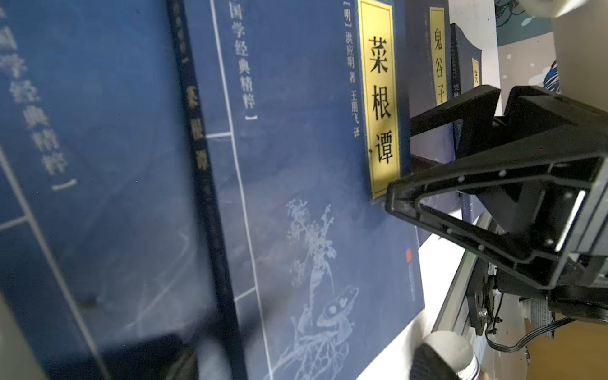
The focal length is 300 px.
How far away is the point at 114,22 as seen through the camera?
78 millimetres

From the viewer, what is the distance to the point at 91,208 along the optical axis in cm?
7.7

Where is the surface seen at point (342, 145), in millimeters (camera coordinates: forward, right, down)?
(139, 17, -19)

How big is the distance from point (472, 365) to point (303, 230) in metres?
0.20

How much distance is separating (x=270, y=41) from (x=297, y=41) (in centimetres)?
1.4

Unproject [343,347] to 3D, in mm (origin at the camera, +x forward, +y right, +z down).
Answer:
(144, 18, 69)

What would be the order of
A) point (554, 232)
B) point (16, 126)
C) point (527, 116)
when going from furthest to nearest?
point (527, 116) → point (554, 232) → point (16, 126)

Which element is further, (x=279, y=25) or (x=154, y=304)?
(x=279, y=25)

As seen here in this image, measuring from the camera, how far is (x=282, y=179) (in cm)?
11.4

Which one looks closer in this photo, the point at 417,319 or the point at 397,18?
the point at 397,18

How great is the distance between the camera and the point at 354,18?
142 millimetres

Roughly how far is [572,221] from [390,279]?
0.284ft

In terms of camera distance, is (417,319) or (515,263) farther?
(417,319)

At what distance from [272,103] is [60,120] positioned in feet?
0.20

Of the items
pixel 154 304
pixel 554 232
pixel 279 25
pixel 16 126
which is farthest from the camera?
pixel 554 232

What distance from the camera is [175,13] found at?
0.09 m

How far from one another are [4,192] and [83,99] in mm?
25

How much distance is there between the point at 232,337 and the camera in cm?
10.5

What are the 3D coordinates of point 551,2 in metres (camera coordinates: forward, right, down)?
(0.129, 0.106, -0.075)

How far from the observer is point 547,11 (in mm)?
132

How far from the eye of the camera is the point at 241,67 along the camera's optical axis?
0.10 m

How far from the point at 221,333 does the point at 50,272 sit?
0.05 m

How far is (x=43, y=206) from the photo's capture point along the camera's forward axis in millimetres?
70
